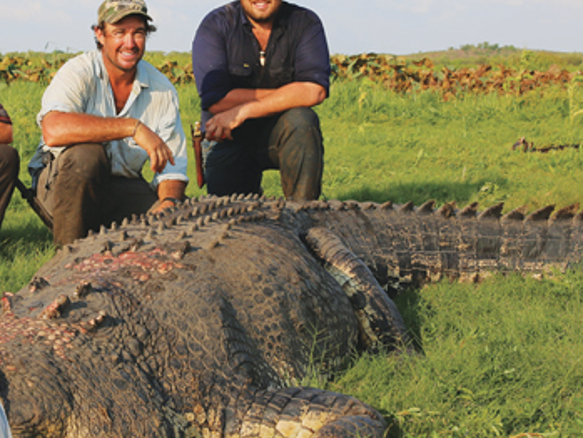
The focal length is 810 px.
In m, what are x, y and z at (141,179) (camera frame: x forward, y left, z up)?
(5.85, 1.11, 0.29)

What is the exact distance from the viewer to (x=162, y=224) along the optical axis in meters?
4.00

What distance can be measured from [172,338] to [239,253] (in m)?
0.83

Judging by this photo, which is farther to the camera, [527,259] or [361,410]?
[527,259]

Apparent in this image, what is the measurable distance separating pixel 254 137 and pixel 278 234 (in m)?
2.48

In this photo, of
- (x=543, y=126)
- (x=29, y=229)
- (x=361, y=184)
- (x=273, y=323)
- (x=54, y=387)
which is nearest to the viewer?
(x=54, y=387)

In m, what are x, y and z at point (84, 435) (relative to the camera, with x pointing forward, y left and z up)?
(2.45, 0.64, -0.67)

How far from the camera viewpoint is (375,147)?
407 inches

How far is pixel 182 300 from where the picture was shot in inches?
126

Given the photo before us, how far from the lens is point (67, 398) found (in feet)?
8.08

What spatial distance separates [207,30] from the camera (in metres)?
6.39

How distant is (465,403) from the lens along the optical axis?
3.43 meters

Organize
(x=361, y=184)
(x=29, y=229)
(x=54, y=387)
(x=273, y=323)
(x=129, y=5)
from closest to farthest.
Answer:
(x=54, y=387)
(x=273, y=323)
(x=129, y=5)
(x=29, y=229)
(x=361, y=184)

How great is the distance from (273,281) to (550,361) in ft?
4.19

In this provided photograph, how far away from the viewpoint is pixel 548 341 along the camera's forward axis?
4118 mm

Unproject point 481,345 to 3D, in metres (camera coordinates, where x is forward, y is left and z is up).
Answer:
(4.01, -0.88, -0.59)

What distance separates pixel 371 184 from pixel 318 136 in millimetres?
2264

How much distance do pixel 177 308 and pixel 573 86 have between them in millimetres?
11982

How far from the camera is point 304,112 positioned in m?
6.23

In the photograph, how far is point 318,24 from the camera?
652 cm

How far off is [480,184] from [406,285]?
3.36 meters

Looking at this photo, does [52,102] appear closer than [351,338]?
No
